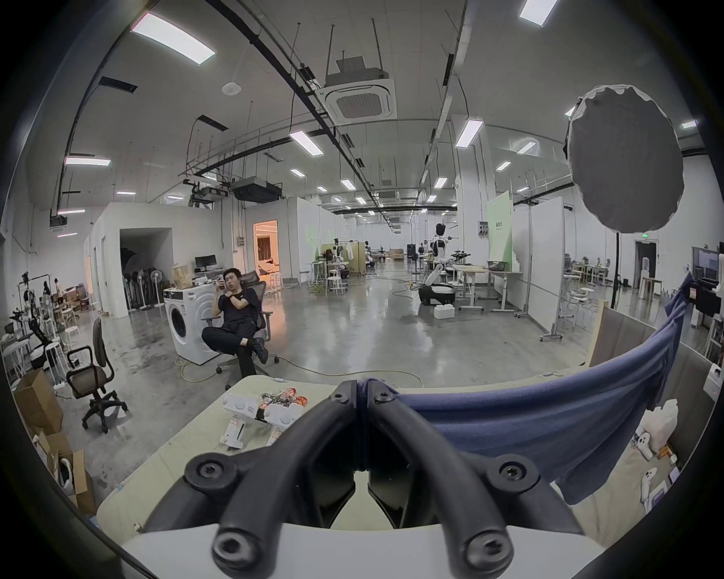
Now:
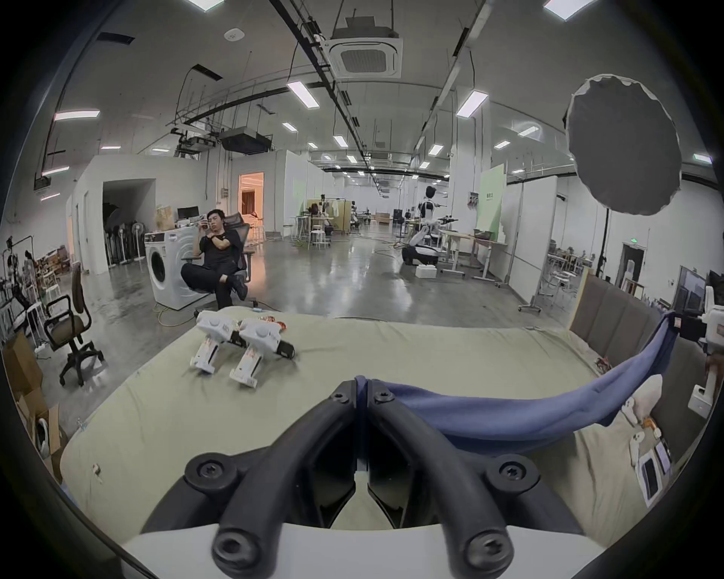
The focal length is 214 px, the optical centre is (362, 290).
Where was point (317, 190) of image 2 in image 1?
[330, 233]
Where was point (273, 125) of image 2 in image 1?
[282, 172]
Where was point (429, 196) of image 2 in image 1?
[439, 233]
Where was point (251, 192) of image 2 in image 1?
[266, 238]
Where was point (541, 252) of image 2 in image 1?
[556, 277]
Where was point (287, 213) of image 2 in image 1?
[303, 260]
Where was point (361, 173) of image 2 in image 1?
[371, 212]
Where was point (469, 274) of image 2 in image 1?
[488, 307]
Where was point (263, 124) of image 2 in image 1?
[271, 172]
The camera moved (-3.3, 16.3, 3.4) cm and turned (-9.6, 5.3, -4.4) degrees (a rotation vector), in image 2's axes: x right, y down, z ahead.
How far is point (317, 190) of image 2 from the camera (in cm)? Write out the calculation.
Match in image 1: (330, 233)
Lens distortion: too large to triangulate
Depth by eye ≈ 635.1 cm
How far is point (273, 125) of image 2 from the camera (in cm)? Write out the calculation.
Match in image 1: (282, 172)
Lens distortion: too large to triangulate
Depth by eye ≈ 509.2 cm
